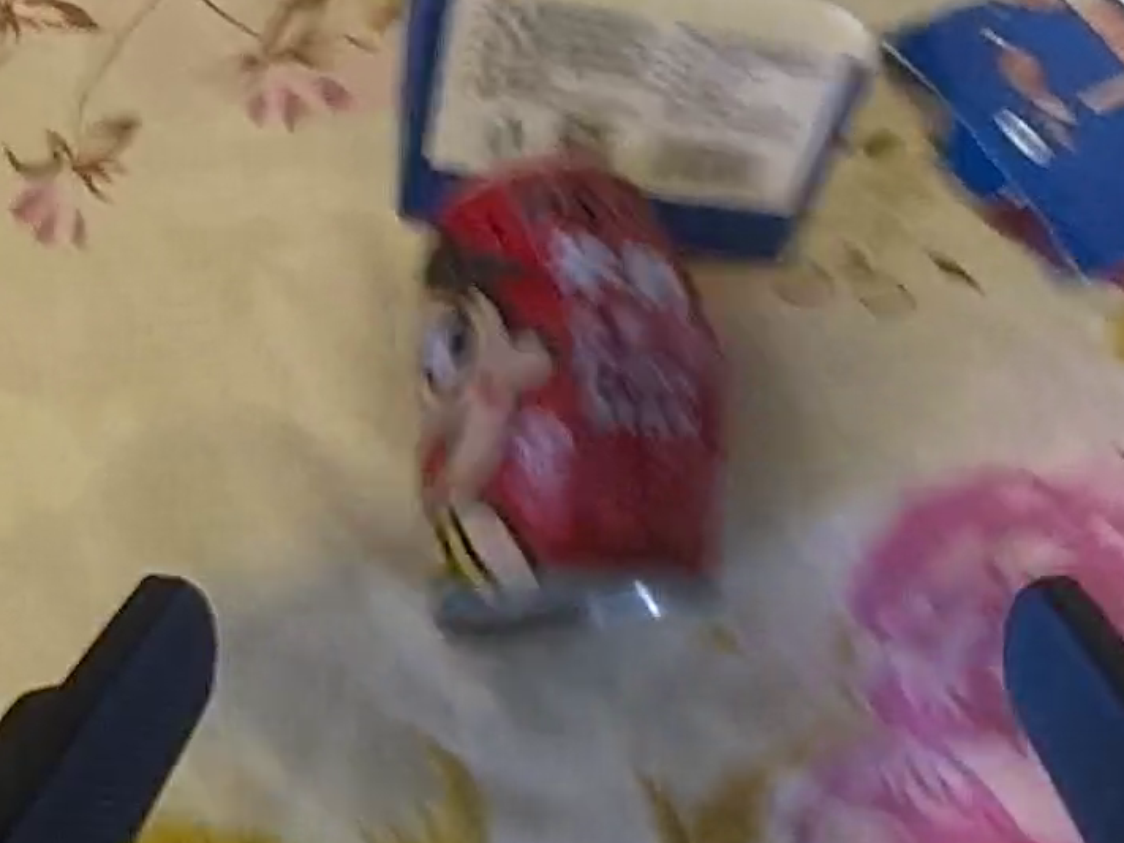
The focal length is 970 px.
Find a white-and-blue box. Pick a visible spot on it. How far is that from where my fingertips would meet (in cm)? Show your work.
Where the fingertips would meet: at (604, 577), depth: about 13.1 cm
White-and-blue box: at (631, 100), depth: about 18.5 cm
Forward = object depth - fingertip depth = 18.5 - 13.1 = 5.4 cm
Right of the fingertips: about 0.5 cm
Down from the fingertips: about -7.8 cm
Distance = sqrt(forward^2 + right^2 + down^2) = sqrt(5.4^2 + 0.5^2 + (-7.8)^2) = 9.5 cm
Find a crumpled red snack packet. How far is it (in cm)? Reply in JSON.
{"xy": [571, 383], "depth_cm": 15.8}
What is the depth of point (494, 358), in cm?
16.7
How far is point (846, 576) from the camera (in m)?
0.195
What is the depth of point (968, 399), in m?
0.217
